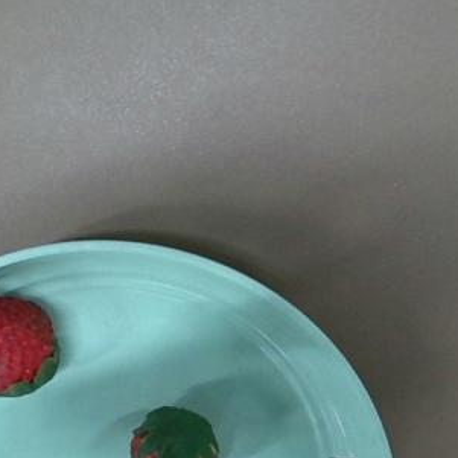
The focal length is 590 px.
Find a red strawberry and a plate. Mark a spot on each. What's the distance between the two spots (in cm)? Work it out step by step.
Red strawberry: at (6, 347), depth ≈ 18.3 cm
Plate: at (159, 324), depth ≈ 20.8 cm
Offset in the image plane ≈ 4.6 cm
Depth offset = 20.8 - 18.3 = 2.5 cm
Total distance = sqrt(offset in the image plane^2 + depth offset^2) = sqrt(4.6^2 + 2.5^2) = 5.2 cm
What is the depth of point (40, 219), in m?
0.207
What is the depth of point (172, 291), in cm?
20.3
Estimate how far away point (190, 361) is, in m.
0.211
